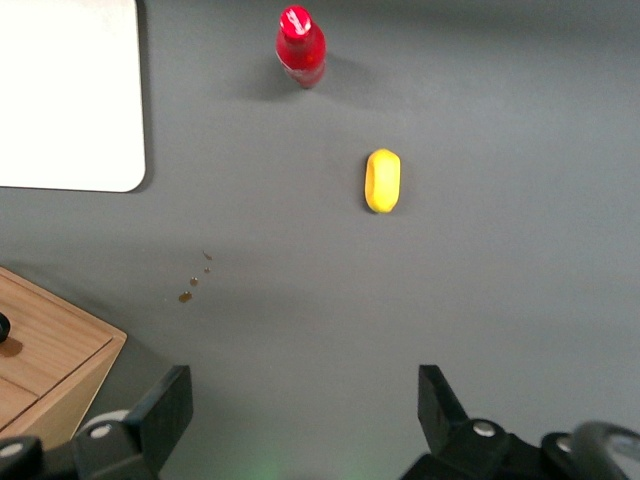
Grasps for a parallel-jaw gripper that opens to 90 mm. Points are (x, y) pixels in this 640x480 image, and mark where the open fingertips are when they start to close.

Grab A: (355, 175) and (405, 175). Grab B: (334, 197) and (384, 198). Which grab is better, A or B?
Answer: A

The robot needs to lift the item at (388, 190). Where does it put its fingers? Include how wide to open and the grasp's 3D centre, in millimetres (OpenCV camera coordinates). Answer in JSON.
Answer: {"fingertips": [[357, 180], [403, 179]], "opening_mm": 62, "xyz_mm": [75, -81, 520]}

